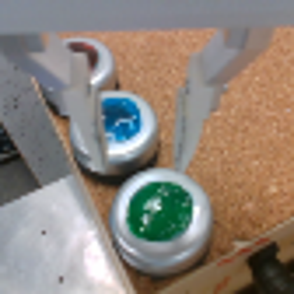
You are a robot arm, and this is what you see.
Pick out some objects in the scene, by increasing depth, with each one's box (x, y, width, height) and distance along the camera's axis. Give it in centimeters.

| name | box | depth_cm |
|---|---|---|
| silver blue button | [102, 98, 38, 46] | 26.7 |
| black plastic part | [248, 245, 46, 49] | 30.5 |

